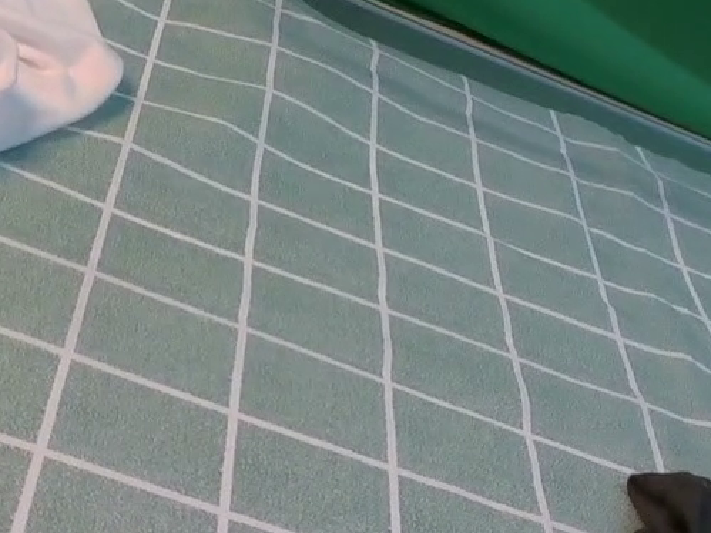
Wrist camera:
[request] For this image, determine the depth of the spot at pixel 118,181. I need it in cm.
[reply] 44.0 centimetres
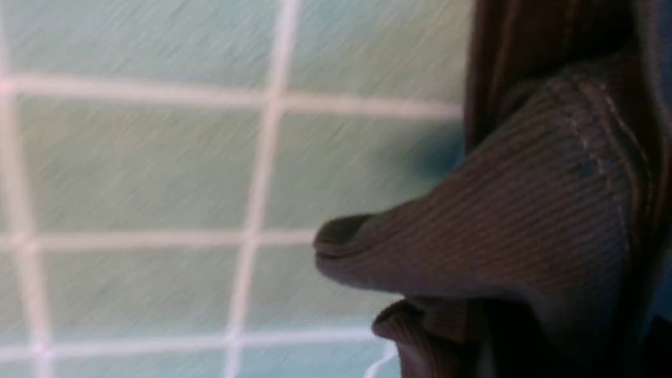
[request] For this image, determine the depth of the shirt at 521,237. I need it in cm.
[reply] 8.8 centimetres
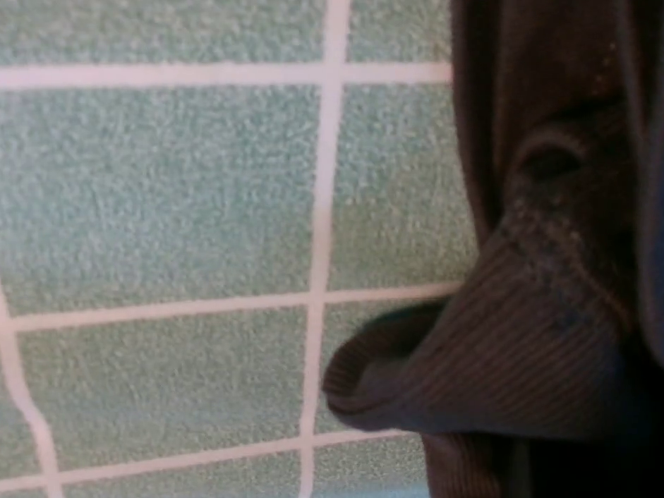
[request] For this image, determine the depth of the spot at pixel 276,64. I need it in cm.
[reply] 7.9 centimetres
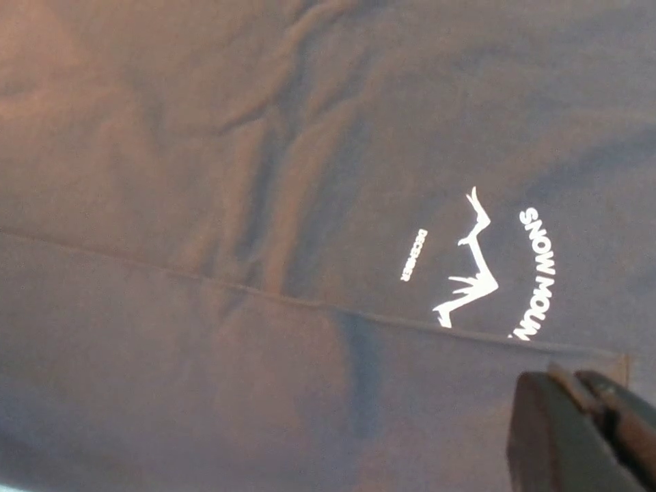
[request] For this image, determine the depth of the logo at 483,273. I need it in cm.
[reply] 31.4 centimetres
